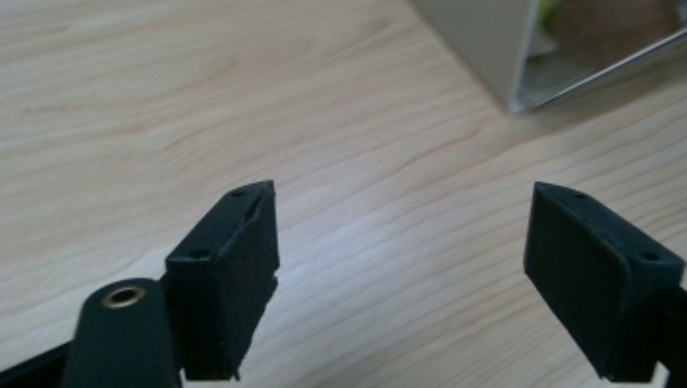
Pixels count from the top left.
What is the depth value of point x=53, y=14?
=> 236 mm
Point x=643, y=22 or point x=101, y=8, which one's closer?
=> point x=643, y=22
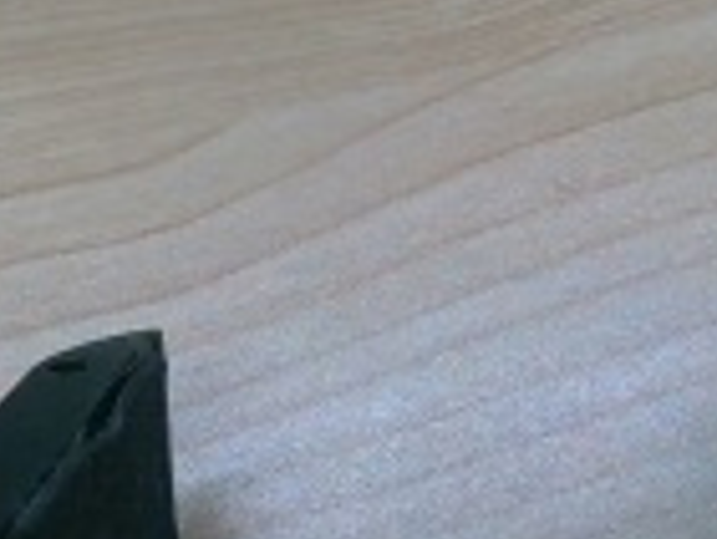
What is the depth value of point x=663, y=470?
=> 110 mm
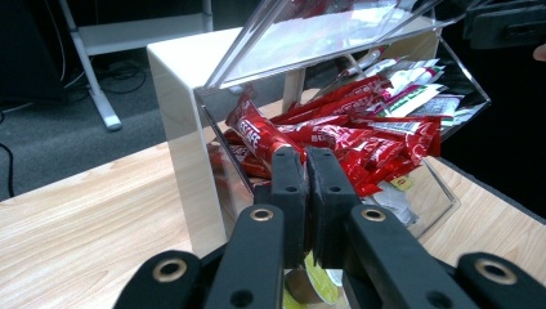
What is the depth value of point x=131, y=147?
=> 1391 mm
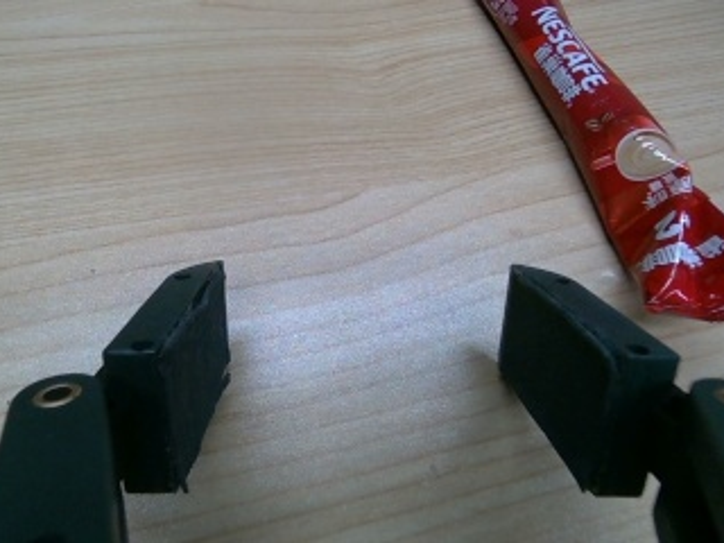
What is the depth value of point x=392, y=480?
=> 99 mm
